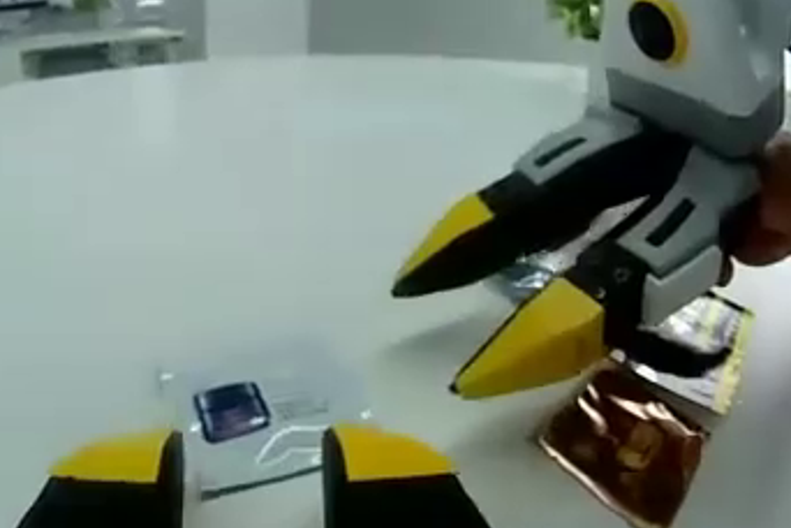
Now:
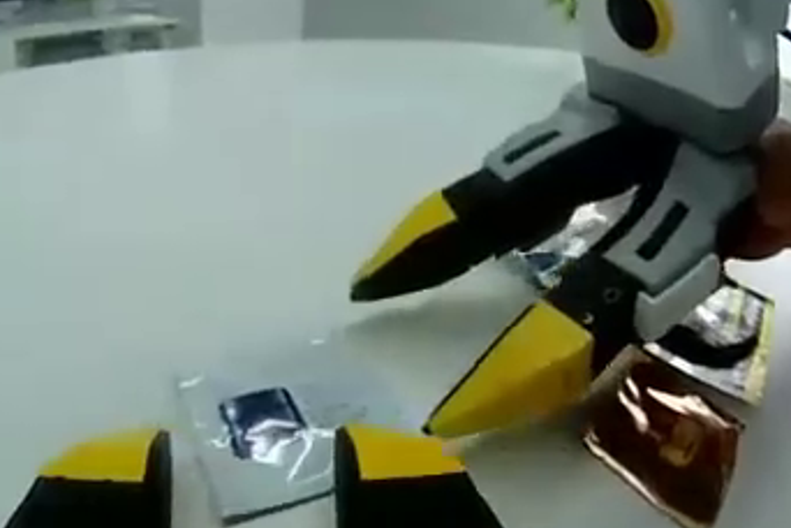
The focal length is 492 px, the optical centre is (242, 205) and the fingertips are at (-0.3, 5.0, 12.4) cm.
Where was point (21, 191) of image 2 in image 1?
[27, 198]
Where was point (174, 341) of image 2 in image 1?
[173, 345]
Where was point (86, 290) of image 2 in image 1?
[83, 292]
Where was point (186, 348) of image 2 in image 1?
[183, 351]
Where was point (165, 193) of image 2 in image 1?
[163, 202]
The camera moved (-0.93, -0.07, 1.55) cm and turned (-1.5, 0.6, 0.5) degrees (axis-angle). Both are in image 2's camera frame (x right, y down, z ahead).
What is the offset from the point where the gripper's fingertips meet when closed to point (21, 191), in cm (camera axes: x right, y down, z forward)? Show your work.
In image 1: (27, 198)
Lens distortion: too large to triangulate
Estimated depth ~ 27.6 cm
Right of the camera ~ -13.4 cm
Down from the camera ~ -0.9 cm
From the fingertips = (right, down, depth) - fingertips = (-13.4, -0.9, 27.6) - (-0.3, 5.0, 12.4) = (-13.1, -5.9, 15.2) cm
If I closed now, would that point be between the fingertips? no
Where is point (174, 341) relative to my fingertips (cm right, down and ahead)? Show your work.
In image 1: (173, 345)
Lens distortion: small
Without the rotation = (173, 345) rotated by (1.5, -0.6, -0.5) degrees = (169, 332)
Disparity in y = 332 - 341 = -9 px, too small to triangulate
Estimated depth ~ 16.2 cm
Right of the camera = (x - centre x) * depth / focal length = (174 - 242) * 16.2 / 492 = -2.2 cm
Down from the camera = (y - centre y) * depth / focal length = (341 - 205) * 16.2 / 492 = 4.5 cm
From the fingertips = (right, down, depth) - fingertips = (-2.2, 4.5, 16.2) - (-0.3, 5.0, 12.4) = (-1.9, -0.5, 3.8) cm
If I closed now, would that point be between the fingertips? no
